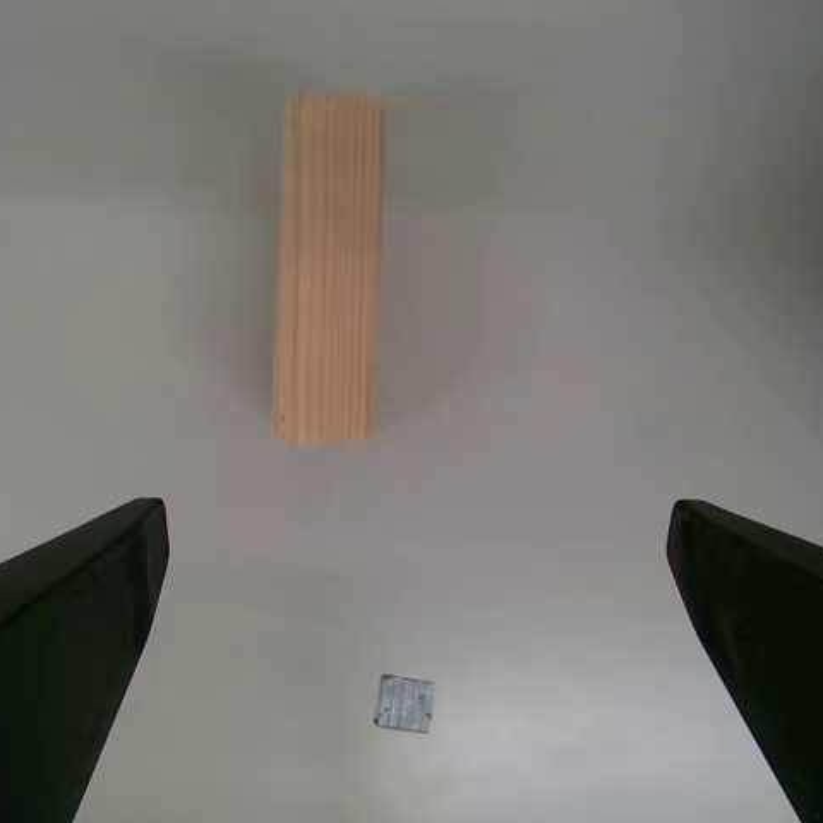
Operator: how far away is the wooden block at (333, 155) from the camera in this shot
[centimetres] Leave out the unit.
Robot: 23
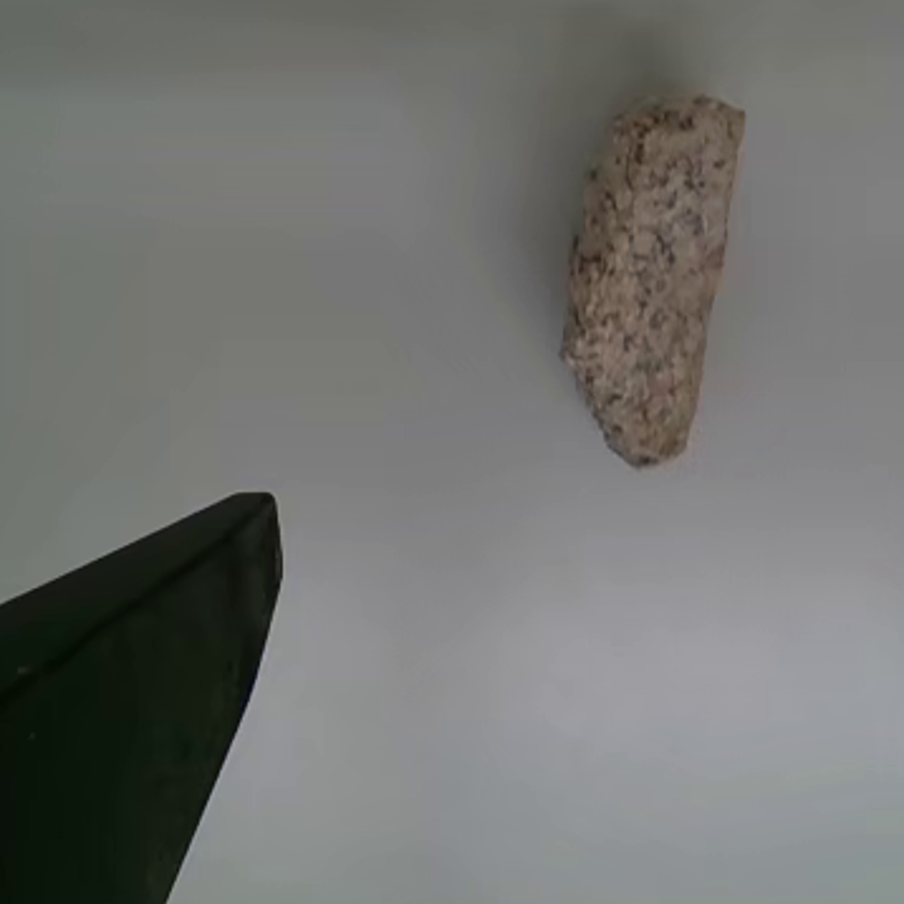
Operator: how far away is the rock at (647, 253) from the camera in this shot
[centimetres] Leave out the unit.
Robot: 16
